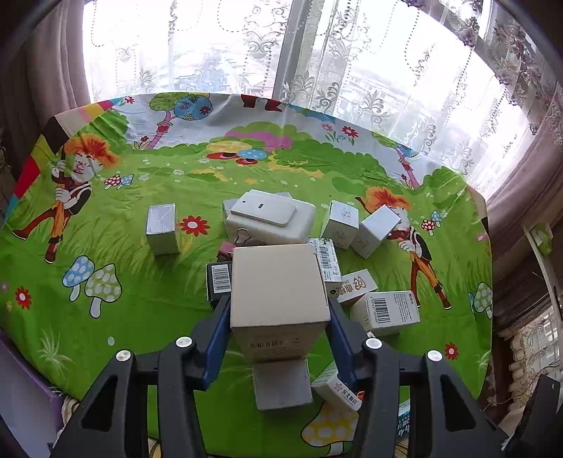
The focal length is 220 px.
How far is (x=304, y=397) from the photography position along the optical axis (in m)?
0.139

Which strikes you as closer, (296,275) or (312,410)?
(296,275)

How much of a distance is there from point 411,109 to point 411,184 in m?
0.245

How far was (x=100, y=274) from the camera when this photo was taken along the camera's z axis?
0.628 feet

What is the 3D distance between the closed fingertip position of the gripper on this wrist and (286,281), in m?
0.025

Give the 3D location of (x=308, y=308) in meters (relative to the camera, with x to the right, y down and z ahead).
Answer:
(0.015, 0.031, 0.099)

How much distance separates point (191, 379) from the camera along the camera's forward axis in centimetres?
6.1

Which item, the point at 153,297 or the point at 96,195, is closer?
the point at 153,297

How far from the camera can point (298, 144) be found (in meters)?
0.426

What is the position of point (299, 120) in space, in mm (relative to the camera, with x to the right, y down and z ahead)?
(52, -290, 453)

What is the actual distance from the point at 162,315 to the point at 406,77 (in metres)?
0.717

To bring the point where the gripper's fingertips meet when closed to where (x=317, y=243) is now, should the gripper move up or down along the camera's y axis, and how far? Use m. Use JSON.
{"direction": "up", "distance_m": 0.035}

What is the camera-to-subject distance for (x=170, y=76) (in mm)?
407

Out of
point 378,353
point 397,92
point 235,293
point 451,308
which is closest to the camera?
point 378,353

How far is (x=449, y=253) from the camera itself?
30.4cm

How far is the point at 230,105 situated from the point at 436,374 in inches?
22.02

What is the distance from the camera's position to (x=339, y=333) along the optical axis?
0.275 feet

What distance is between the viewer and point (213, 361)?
0.072 m

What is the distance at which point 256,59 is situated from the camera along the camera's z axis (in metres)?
0.415

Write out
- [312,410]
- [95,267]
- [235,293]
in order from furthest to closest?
[95,267], [312,410], [235,293]

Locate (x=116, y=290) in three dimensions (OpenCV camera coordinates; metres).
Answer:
(-0.177, 0.051, 0.187)

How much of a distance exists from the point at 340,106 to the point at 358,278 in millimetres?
466

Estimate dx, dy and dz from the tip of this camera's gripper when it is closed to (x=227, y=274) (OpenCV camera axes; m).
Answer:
(-0.044, -0.007, 0.057)

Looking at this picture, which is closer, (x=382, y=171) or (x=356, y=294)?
(x=356, y=294)

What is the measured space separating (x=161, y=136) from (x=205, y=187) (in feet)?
0.726

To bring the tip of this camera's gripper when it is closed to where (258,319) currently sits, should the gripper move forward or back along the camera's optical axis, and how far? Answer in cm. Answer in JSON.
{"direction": "back", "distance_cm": 3.6}

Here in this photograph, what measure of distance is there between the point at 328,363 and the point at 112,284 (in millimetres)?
247
